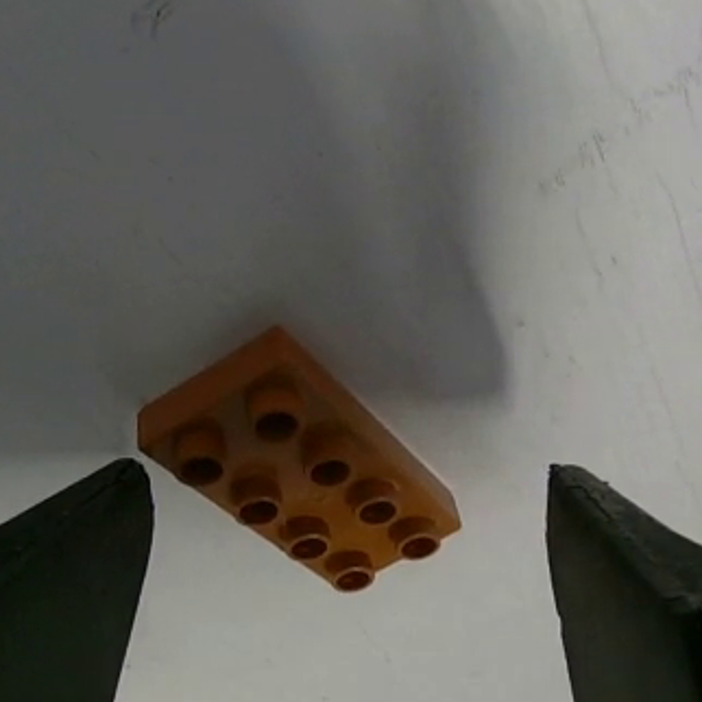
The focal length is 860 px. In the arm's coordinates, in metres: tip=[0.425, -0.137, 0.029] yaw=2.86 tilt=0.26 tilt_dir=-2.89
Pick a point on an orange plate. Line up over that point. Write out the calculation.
Orange plate: pixel (264, 432)
Where the gripper would land: (340, 463)
Error right in the image ≈ -0.012 m
Error up in the image ≈ 0.010 m
Image right, in the arm's axes = (cos(yaw), sin(yaw)) = (cos(2.86), sin(2.86)) = (-0.961, 0.278)
Image up, in the arm's axes = (-sin(yaw), cos(yaw)) = (-0.278, -0.961)
Move = error right × image right + error up × image up = -0.012 × (-0.961, 0.278) + 0.010 × (-0.278, -0.961) = (0.009, -0.013) m
Goal = tip + move = (0.425, -0.137) + (0.009, -0.013) = (0.434, -0.150) m
Distance to move = √(0.009² + (-0.013)²) = 0.016 m
Lined up to begin with (within 0.02 m)? 0.016 < 0.02, so yes
